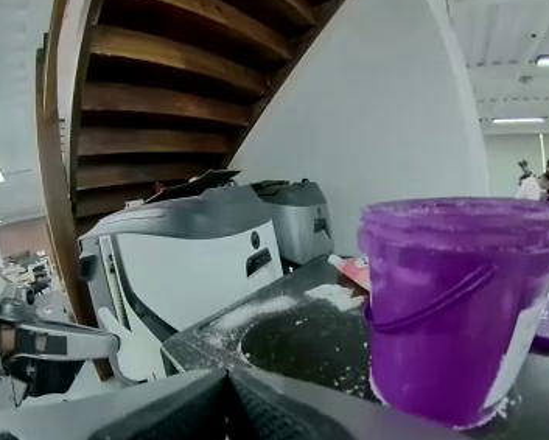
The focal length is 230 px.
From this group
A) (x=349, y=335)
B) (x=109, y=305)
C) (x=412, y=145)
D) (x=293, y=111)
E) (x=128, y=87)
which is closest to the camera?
(x=349, y=335)

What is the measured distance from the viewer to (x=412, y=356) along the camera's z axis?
14.5 centimetres

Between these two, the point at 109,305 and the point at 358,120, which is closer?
the point at 109,305

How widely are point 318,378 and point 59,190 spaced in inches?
64.19

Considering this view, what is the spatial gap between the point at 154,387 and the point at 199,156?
192.7 cm

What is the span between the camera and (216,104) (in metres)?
1.51

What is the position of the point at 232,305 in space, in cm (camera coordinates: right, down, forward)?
(-7.4, 15.6, 40.4)

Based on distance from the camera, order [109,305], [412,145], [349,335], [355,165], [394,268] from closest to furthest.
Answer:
1. [394,268]
2. [349,335]
3. [109,305]
4. [412,145]
5. [355,165]

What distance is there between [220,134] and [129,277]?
5.043 feet

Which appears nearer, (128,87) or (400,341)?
(400,341)

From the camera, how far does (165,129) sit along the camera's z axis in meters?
1.43

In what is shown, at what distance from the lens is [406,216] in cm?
14.4

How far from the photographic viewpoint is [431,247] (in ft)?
0.42

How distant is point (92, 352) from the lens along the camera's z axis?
0.541ft

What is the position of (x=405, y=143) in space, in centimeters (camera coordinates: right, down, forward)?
(74.3, -43.8, 128.5)

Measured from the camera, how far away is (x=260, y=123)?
176.1 cm

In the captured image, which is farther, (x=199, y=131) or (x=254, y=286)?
(x=199, y=131)

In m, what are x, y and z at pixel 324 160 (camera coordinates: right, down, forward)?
(0.326, -0.384, 1.547)

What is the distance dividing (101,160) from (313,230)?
134.4 cm

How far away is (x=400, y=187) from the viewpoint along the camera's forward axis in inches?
52.63

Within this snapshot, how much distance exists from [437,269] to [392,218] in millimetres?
43

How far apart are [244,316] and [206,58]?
1.38 meters

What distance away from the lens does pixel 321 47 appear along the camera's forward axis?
140.3cm
